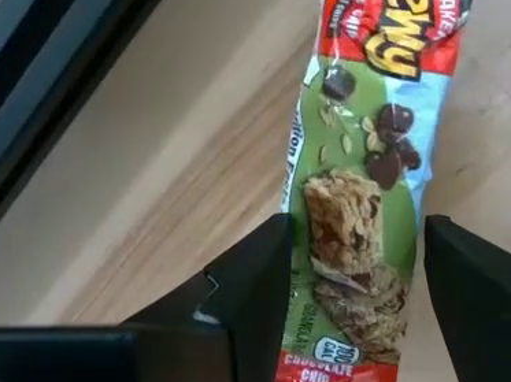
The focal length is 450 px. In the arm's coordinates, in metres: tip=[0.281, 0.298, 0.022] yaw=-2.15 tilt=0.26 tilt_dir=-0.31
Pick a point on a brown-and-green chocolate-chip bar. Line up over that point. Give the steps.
Brown-and-green chocolate-chip bar: at (355, 180)
Going straight down, the gripper lands at: (358, 233)
Offset right in the picture: about -0.001 m
Offset up in the picture: about 0.015 m
Picture right, in the arm's axes = (cos(yaw), sin(yaw)) = (cos(-2.15), sin(-2.15)) = (-0.547, -0.837)
Picture up, in the arm's axes = (-sin(yaw), cos(yaw)) = (0.837, -0.547)
Move = offset right * picture right + offset up * picture up = -0.001 * (-0.547, -0.837) + 0.015 * (0.837, -0.547) = (0.013, -0.007) m
New position = tip + move = (0.281, 0.298) + (0.013, -0.007) = (0.294, 0.291) m
Length of the move = sqrt(0.013^2 + (-0.007)^2) = 0.015 m
Lined up before moving (within 0.02 m)? 0.015 < 0.02, so yes
